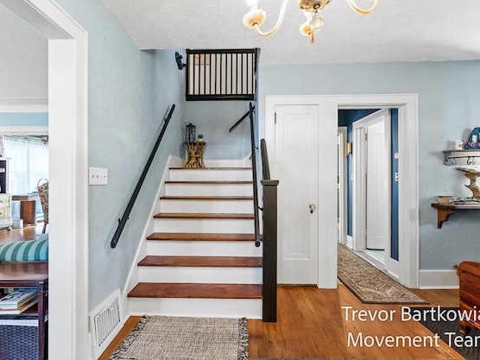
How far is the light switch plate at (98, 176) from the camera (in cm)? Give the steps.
Edges: (88, 176), (107, 176)
True size ~ 12.5 cm
Size in pixels = 107 - 88 = 19 px
Focal length ~ 270 px
Depth = focal length * true size / size in pixels = 270 * 12.5 / 19 = 177.6 cm
